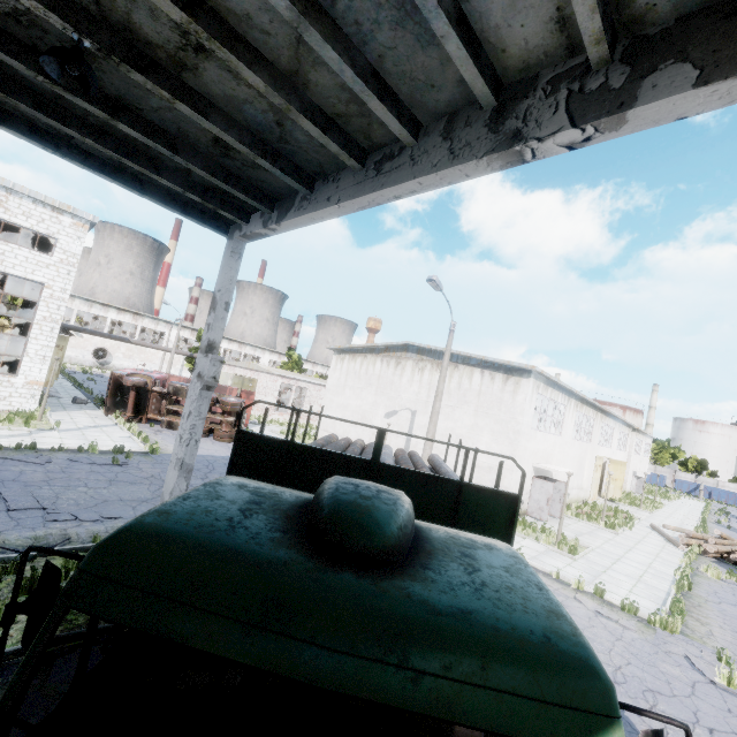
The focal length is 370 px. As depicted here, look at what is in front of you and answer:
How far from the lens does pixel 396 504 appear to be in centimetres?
268

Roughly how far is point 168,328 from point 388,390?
50511 millimetres

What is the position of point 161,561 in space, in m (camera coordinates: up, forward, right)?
(-1.03, 1.97, -1.10)

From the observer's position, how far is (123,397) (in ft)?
75.8

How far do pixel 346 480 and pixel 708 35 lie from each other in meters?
4.56

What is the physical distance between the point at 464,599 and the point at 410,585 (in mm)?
313

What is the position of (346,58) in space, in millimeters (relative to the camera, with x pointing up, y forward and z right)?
(3351, 3979, -242)

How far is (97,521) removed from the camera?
9.70m

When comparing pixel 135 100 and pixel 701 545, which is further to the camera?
pixel 701 545

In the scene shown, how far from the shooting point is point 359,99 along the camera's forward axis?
15.6 feet

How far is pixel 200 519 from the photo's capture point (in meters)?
2.35

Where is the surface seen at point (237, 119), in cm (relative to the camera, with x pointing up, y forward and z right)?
(367, 542, -192)

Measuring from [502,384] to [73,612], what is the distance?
19.3m

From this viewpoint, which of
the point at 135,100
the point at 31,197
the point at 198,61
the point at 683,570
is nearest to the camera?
the point at 198,61

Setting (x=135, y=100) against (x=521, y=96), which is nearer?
(x=521, y=96)

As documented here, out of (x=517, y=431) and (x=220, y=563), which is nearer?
(x=220, y=563)

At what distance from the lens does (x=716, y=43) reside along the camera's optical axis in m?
2.86

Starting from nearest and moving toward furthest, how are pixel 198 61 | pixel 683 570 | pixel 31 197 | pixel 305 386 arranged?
pixel 198 61 < pixel 683 570 < pixel 31 197 < pixel 305 386

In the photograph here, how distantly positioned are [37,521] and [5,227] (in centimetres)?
2928

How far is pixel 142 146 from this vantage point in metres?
6.43

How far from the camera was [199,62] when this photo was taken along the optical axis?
459 centimetres

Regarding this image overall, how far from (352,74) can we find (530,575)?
5.12 m

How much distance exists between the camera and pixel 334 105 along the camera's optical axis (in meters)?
4.89
